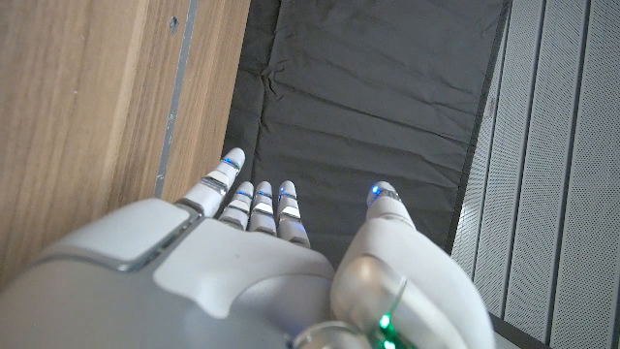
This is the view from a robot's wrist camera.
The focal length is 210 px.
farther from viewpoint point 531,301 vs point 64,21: point 531,301
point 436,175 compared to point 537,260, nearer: point 436,175
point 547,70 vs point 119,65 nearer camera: point 119,65
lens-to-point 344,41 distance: 26.4 in
